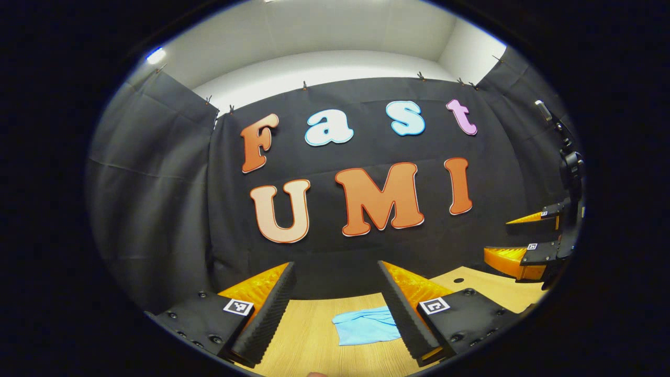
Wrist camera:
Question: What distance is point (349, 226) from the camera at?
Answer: 27.0 in

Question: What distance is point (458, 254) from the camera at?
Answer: 25.5 in

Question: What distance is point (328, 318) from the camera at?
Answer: 19.8 in

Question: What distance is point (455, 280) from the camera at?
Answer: 21.3 in

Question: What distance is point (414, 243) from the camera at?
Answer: 26.2 in

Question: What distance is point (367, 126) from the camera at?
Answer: 28.8 in

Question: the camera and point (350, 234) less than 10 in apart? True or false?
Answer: false

